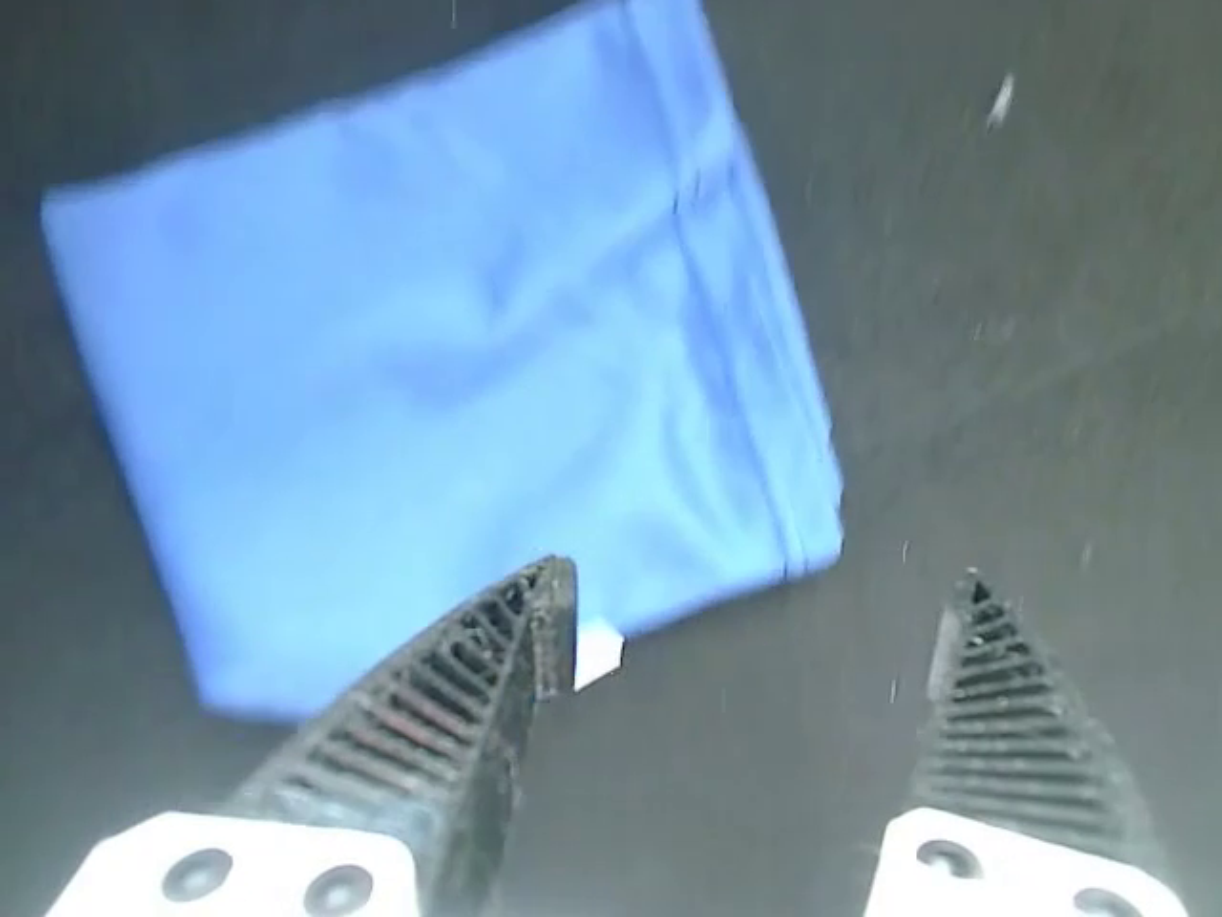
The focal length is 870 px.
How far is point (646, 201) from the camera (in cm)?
24.8
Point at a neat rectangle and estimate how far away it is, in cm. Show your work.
Pixel: (442, 365)
Opposite edges: (128, 487), (783, 258)
Size in the image = √((783 - 128)² + (487 - 258)²) = 694 px
Real size ≈ 19.6 cm
Depth = focal length · real size / size in the image = 870 · 19.6 / 694 = 24.6 cm
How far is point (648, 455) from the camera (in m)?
0.252
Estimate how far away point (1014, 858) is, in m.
0.075
